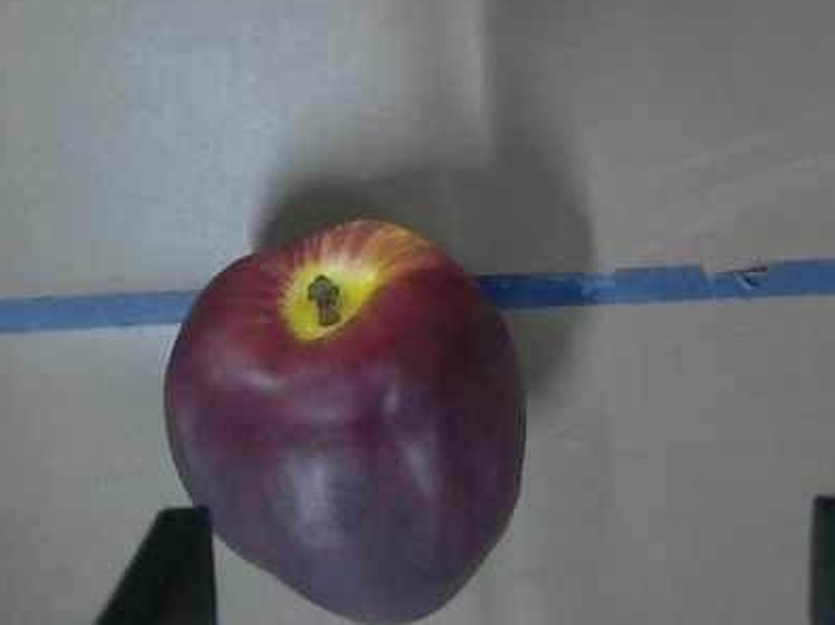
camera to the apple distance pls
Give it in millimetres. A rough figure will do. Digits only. 183
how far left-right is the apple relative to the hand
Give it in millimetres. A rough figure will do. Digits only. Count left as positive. 28
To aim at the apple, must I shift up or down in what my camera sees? up
